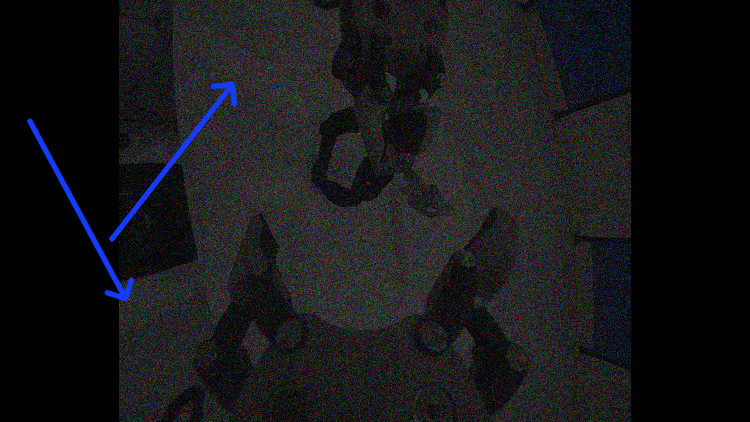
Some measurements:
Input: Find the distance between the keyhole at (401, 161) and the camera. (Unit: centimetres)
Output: around 14.3 cm
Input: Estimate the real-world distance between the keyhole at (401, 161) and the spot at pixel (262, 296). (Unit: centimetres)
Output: around 11.8 cm
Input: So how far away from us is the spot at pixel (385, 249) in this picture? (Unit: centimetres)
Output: around 45.5 cm
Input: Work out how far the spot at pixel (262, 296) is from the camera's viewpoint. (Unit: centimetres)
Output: around 7.1 cm
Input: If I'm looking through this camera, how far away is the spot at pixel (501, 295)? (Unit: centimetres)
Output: around 149.2 cm
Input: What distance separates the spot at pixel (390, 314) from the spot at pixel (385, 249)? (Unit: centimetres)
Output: around 15.5 cm
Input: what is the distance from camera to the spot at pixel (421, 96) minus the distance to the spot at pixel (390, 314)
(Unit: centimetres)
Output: around -30.9 cm
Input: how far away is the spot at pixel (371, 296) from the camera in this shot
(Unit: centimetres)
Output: around 43.5 cm
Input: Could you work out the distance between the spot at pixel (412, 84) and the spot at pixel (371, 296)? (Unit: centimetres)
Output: around 42.2 cm
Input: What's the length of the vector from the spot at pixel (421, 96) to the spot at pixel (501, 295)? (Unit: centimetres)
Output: around 189.9 cm
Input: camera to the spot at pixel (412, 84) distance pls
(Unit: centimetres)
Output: around 14.7 cm
